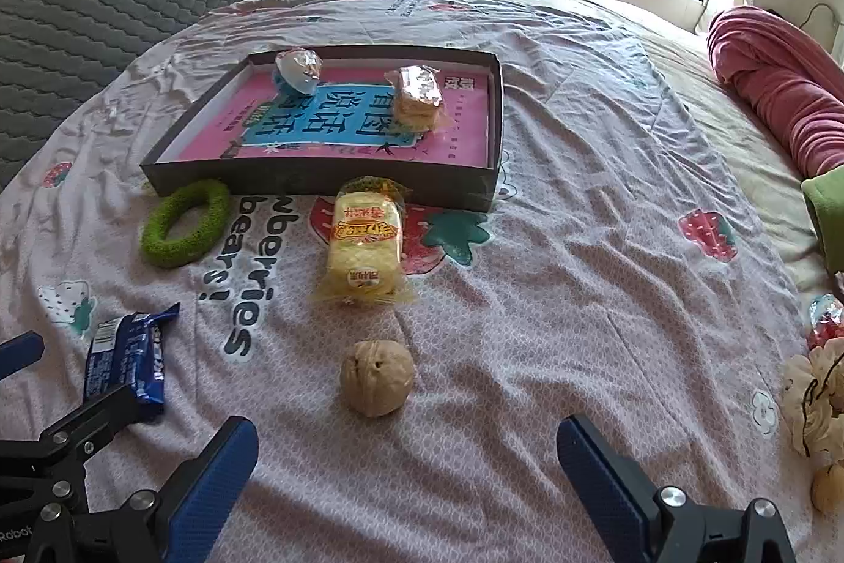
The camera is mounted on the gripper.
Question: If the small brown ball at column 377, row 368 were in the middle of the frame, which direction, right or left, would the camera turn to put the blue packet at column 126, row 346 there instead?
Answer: left

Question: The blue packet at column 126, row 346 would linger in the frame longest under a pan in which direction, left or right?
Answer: left

